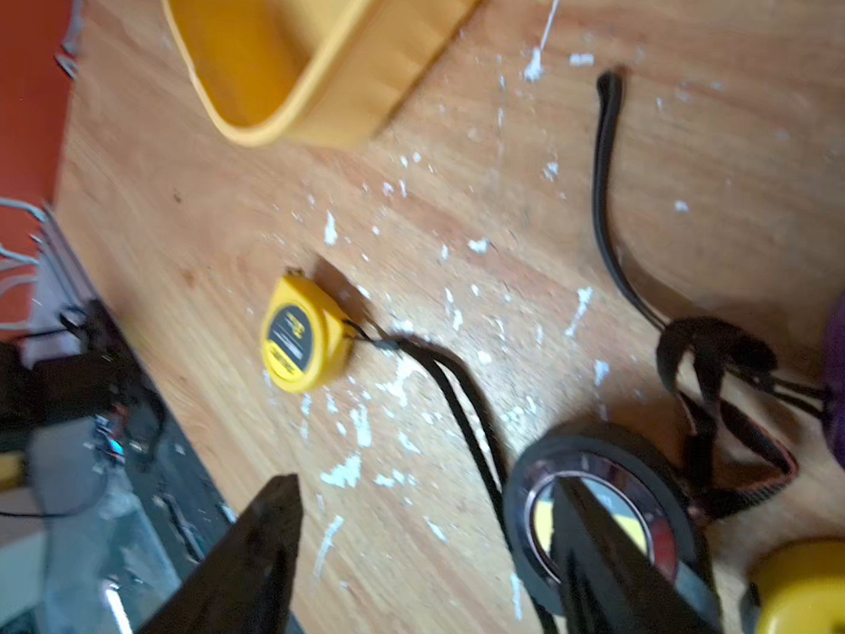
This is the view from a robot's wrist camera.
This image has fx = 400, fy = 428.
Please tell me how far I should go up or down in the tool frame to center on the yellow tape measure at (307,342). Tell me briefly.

Shift 1.7in down.

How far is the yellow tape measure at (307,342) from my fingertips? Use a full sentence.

The gap from the gripper tips to the yellow tape measure at (307,342) is around 5.7in.

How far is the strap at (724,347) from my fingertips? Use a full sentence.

The gap from the gripper tips to the strap at (724,347) is around 3.9in.

